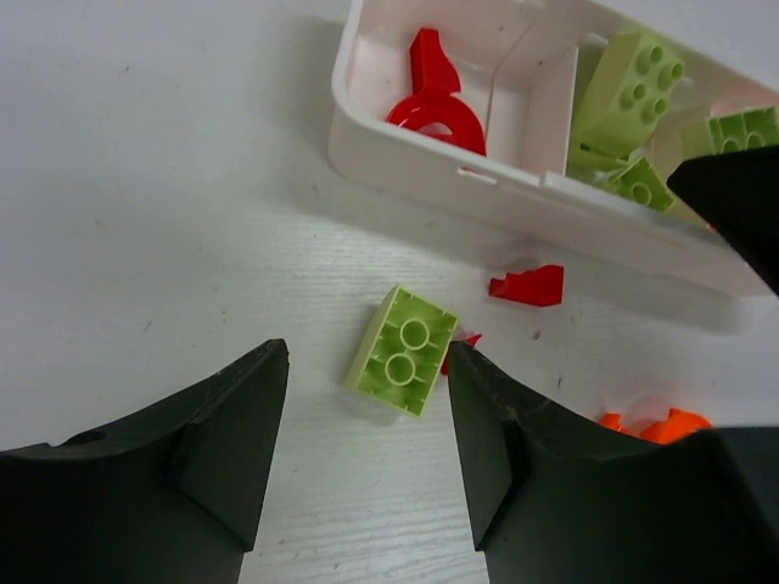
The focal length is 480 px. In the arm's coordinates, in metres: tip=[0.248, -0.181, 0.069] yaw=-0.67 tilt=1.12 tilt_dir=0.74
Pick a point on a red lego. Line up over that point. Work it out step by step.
Red lego: at (537, 286)
Where the gripper would land: (334, 364)
Offset right in the image ≈ 0.096 m
Offset up in the image ≈ 0.038 m
Image right, in the arm's axes = (cos(yaw), sin(yaw)) = (cos(-0.67), sin(-0.67)) = (0.784, -0.621)
Image up, in the arm's axes = (-sin(yaw), cos(yaw)) = (0.621, 0.784)
Move = offset right * image right + offset up * image up = 0.096 * (0.784, -0.621) + 0.038 * (0.621, 0.784) = (0.099, -0.030) m
Goal = tip + move = (0.248, -0.181) + (0.099, -0.030) = (0.347, -0.211) m
Length of the move = sqrt(0.099^2 + (-0.030)^2) = 0.103 m
Lined up before moving (within 0.02 m)? 0.103 >= 0.02, so no
